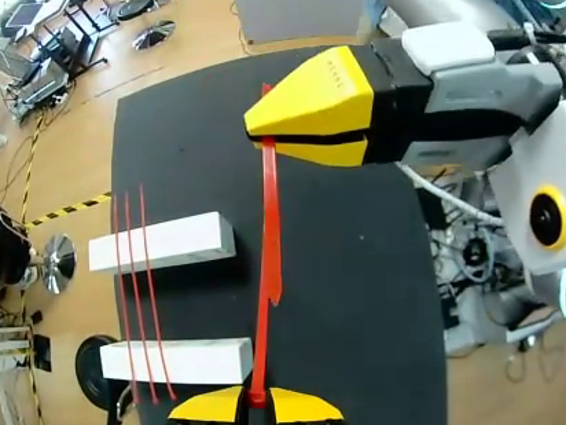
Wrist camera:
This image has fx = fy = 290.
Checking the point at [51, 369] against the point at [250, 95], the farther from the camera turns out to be the point at [51, 369].
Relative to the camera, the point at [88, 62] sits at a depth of 1.890 m.
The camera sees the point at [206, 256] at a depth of 0.523 m.
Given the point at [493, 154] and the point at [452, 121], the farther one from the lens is the point at [493, 154].
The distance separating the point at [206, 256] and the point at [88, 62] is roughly 2.514 m.
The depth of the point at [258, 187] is 0.608 m.
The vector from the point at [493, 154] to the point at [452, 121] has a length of 0.049 m.
